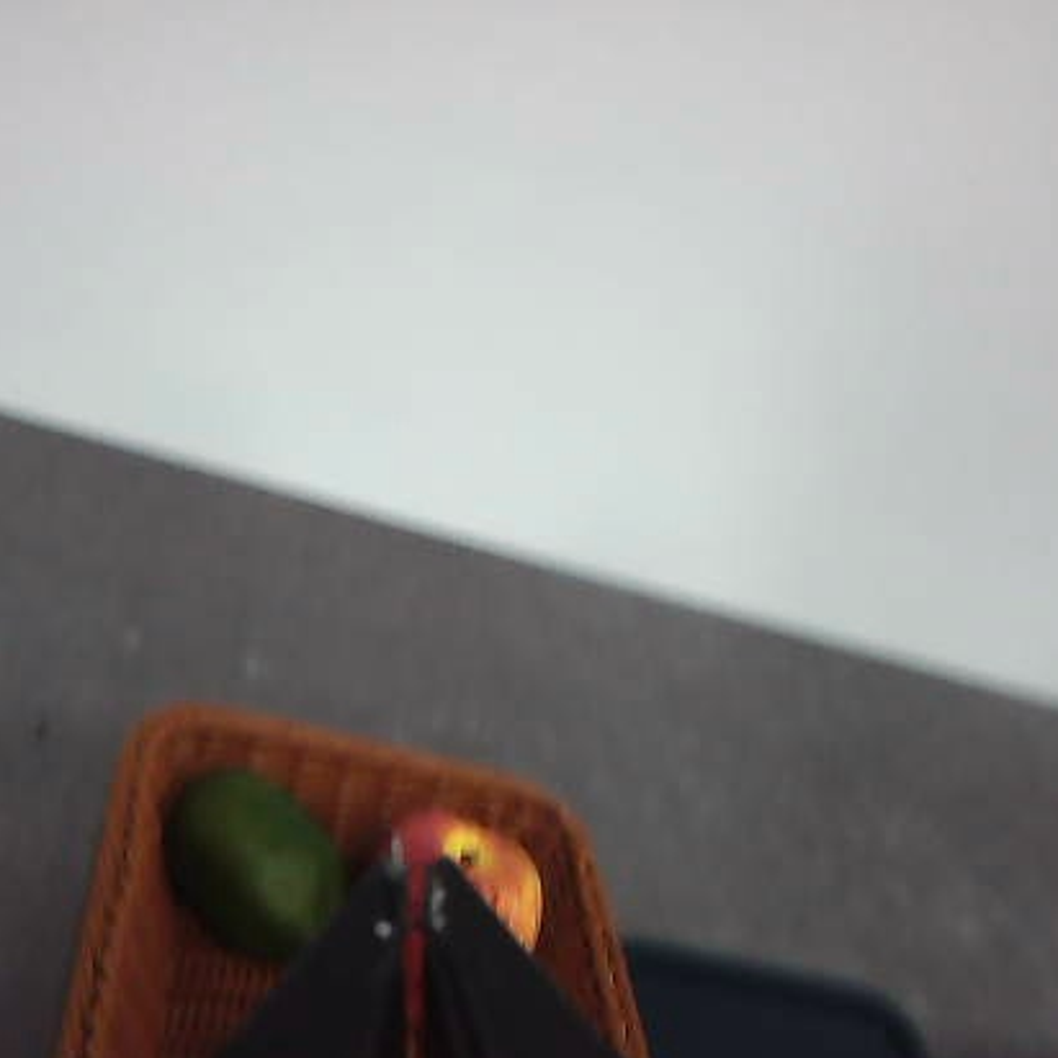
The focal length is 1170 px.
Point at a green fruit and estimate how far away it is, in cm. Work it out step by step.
Pixel: (256, 863)
Edge pixels: (195, 911), (303, 812)
Size in the image = sqrt((303 - 195)^2 + (911 - 812)^2) = 147 px
Physical size ≈ 5.4 cm
Distance = focal length * physical size / size in the image = 1170 * 5.4 / 147 = 43.0 cm
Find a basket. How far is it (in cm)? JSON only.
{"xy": [160, 997], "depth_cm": 41.5}
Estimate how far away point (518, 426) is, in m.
0.766
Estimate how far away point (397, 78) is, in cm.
64.1
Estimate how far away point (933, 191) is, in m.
0.695
